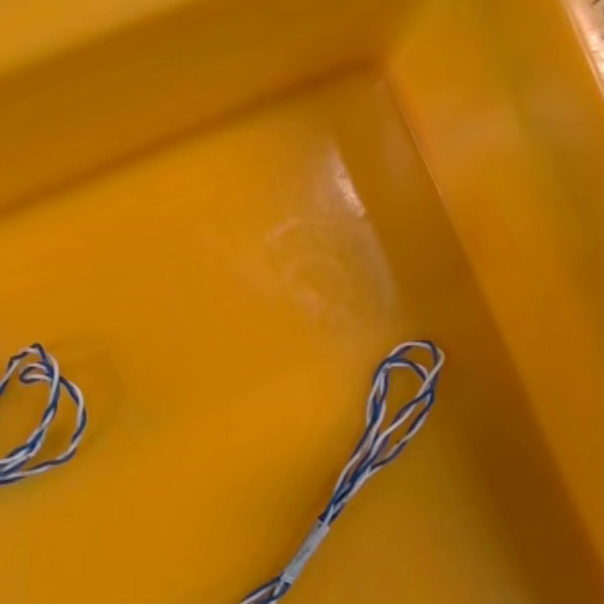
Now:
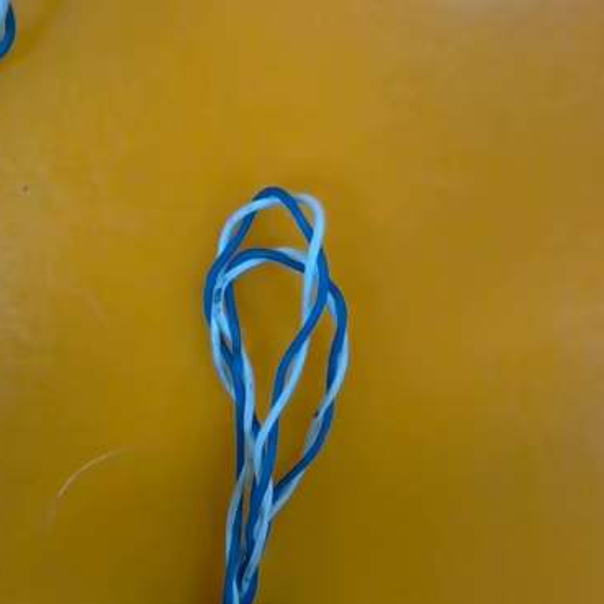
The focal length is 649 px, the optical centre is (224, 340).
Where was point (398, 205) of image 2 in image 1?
[235, 535]
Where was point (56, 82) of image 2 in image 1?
[86, 472]
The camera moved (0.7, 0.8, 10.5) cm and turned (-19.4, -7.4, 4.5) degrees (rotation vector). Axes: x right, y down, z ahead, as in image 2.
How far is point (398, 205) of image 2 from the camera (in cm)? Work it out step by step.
Match in image 1: (235, 535)
Lens distortion: small
With the camera's turn undone = (235, 535) rotated by (19.4, 7.4, -4.5) degrees = (324, 306)
Shift in y = 306 − 205 = 101 px
Pixels from centre = 306 − 340 = -34 px
Depth = (focal length × move down − pixels from centre × move ahead) ÷ shift = (649 × 0.8 − (-34) × 10.5) ÷ 101 = (519.2 − (-357)) ÷ 101 = 876.2 ÷ 101 = 8.7 cm
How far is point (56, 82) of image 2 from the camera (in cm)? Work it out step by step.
Match in image 1: (86, 472)
Lens distortion: small
With the camera's turn undone = (86, 472) rotated by (19.4, 7.4, -4.5) degrees = (175, 256)
Shift in y = 256 − 82 = 174 px
Pixels from centre = 256 − 340 = -84 px
Depth = (focal length × move down − pixels from centre × move ahead) ÷ shift = (649 × 0.8 − (-84) × 10.5) ÷ 174 = (519.2 − (-882)) ÷ 174 = 1401.2 ÷ 174 = 8.1 cm
